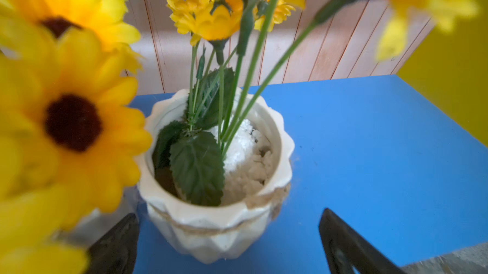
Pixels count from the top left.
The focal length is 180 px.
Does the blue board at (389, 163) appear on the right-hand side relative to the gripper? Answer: yep
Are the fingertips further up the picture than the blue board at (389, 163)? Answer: Nope.
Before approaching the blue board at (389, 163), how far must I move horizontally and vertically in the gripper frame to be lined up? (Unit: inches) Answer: Go 6.3 in to the right and 1.4 in down.
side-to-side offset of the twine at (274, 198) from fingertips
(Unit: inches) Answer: Close to 0.8 in to the right.
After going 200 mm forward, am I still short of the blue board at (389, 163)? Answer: nope
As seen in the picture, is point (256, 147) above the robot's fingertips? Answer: Yep.
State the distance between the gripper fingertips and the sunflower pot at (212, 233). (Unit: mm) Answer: About 20 mm straight-line.
